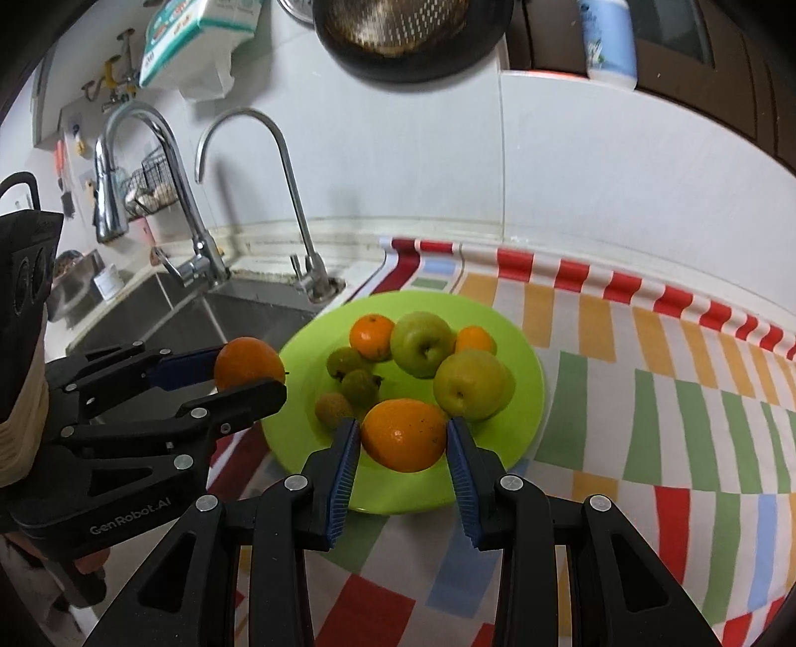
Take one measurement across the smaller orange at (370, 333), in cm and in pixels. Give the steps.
Physical span ≈ 3.8 cm
Edges: (368, 359), (373, 313)
Span in the image = sqrt((373 - 368)^2 + (359 - 313)^2) = 46 px
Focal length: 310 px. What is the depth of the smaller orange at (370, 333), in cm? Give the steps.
Distance = focal length * physical span / span in the image = 310 * 3.8 / 46 = 25.6 cm
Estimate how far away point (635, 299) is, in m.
0.284
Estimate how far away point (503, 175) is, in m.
0.294
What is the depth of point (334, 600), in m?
0.127
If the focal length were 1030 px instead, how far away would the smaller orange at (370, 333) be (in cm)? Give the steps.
Distance = focal length * physical span / span in the image = 1030 * 3.8 / 46 = 85.1 cm
